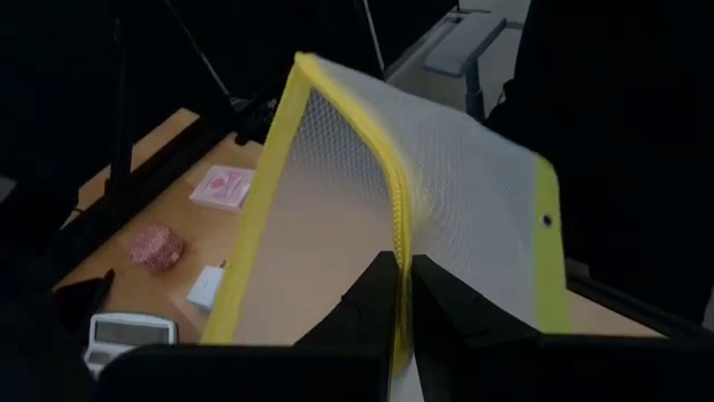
Is the spot at 422,28 nearer to the camera than the spot at 396,266, or the other way round?

The spot at 396,266

What's the depth of the spot at 327,324 in this frame? No need to be exact.

About 6 cm

Is the distance from the camera to the spot at 183,164 greater than the distance to the spot at 193,261?

Yes

Work out how far the spot at 152,142 is from the camera's viewpoint. No need to be exact.

About 66 cm

More than 100 cm between the camera and the spot at 403,58?

Yes

